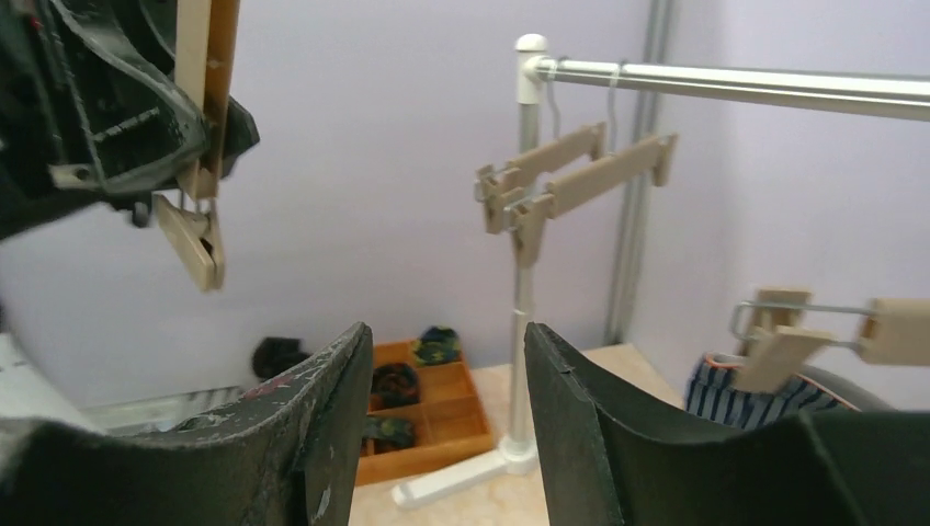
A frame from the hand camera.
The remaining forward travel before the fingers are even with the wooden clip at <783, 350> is 0.021 m.
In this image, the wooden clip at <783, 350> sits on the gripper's right.
